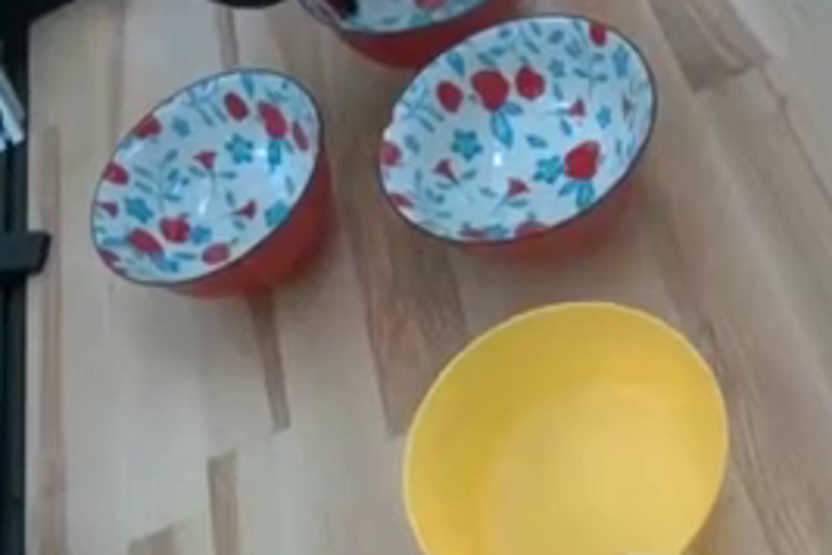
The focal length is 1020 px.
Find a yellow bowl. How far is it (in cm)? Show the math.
Position in the image: (568, 447)
Edge pixels: (419, 538), (707, 370)
Size in pixels = sqrt((707 - 419)^2 + (538 - 370)^2) = 333 px
Real size: about 11.9 cm
Depth = focal length * real size / size in pixels = 1020 * 11.9 / 333 = 36.5 cm
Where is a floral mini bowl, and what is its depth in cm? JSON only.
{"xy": [213, 201], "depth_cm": 50.9}
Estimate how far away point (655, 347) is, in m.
0.373
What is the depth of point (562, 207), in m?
0.450
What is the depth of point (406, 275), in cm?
47.2
